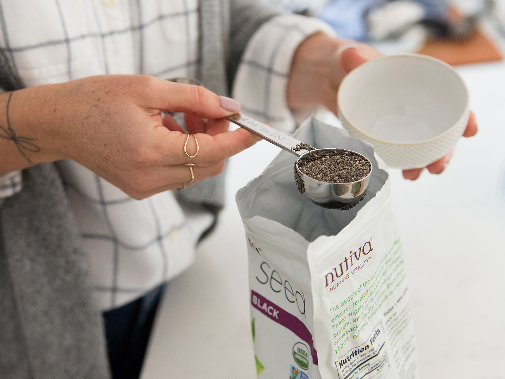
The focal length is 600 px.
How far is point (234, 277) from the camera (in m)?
0.530
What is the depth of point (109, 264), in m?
0.524
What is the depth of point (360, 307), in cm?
31.5
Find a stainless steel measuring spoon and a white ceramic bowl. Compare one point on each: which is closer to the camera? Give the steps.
Stainless steel measuring spoon: pixel (292, 145), depth ~ 35.4 cm
White ceramic bowl: pixel (405, 107), depth ~ 45.8 cm
Depths: 35.4 < 45.8
Closer to the camera: stainless steel measuring spoon
